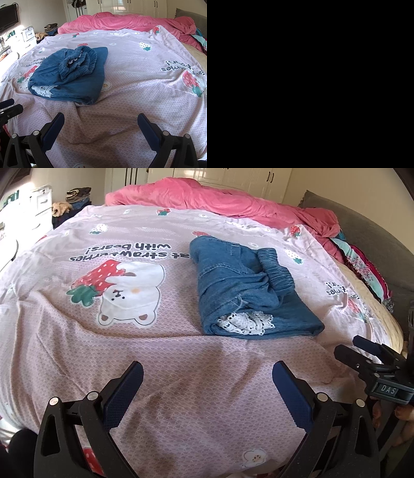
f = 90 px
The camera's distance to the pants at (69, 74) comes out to 18.8 cm.
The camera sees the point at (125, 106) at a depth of 15.0 cm.
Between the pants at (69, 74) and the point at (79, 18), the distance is 79.3 cm.
